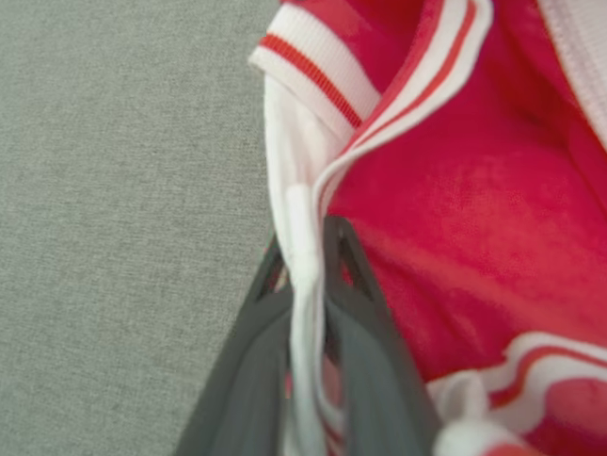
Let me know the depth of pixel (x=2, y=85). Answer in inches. 11.3
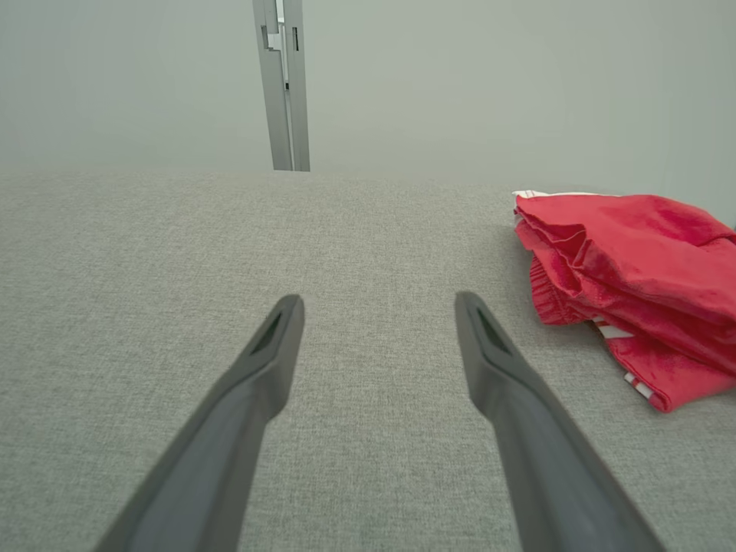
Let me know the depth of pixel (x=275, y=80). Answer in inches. 26.8
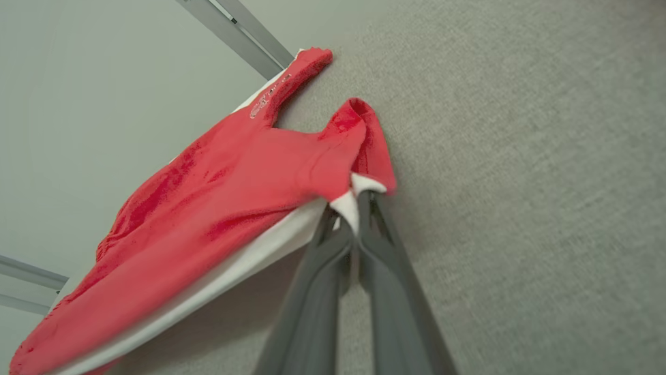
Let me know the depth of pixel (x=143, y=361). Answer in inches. 9.9
